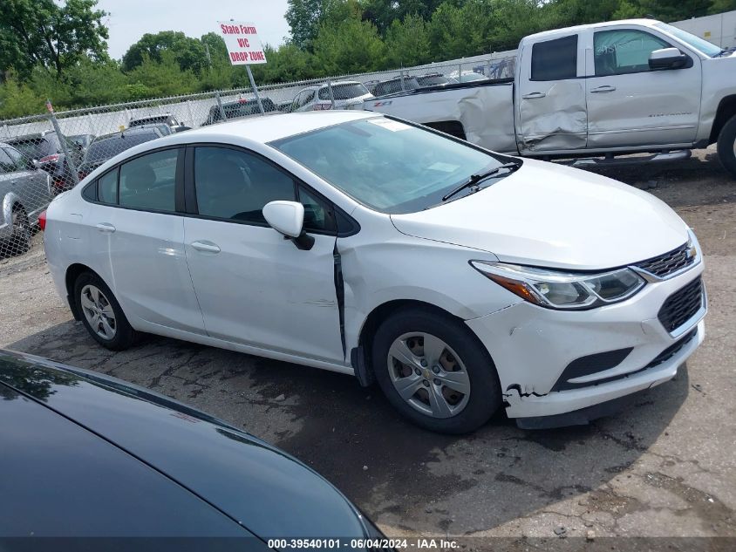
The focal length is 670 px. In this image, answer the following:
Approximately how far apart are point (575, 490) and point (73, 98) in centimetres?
4311

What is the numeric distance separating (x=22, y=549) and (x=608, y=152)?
26.7 ft

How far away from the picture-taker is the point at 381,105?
956 cm

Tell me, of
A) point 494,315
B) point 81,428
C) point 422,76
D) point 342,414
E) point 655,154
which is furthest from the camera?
point 422,76

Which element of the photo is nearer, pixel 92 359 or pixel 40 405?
pixel 40 405

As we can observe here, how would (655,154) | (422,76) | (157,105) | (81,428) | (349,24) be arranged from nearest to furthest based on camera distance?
(81,428) → (655,154) → (157,105) → (422,76) → (349,24)

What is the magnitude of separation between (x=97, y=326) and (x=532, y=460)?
3765 mm

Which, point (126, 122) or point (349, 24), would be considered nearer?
point (126, 122)

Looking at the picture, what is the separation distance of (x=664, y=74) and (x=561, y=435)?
5.85 m

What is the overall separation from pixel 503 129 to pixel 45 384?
296 inches

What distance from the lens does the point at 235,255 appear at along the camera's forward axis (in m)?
4.06

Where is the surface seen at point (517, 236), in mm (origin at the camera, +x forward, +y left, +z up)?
(3282, -737, 193)

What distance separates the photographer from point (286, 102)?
25.7m

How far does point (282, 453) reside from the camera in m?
2.36

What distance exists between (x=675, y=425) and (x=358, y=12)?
6686 cm

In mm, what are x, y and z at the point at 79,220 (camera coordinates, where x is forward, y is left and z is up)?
(5155, 2233, 432)

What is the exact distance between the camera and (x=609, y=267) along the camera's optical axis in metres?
3.14

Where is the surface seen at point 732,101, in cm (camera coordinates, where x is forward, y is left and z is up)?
(754, -413, 197)

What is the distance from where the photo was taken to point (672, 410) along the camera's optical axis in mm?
3495

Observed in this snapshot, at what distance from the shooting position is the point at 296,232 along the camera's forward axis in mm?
3599

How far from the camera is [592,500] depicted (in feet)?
9.58

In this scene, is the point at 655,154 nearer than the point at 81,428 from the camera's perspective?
No

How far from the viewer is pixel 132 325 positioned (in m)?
5.10
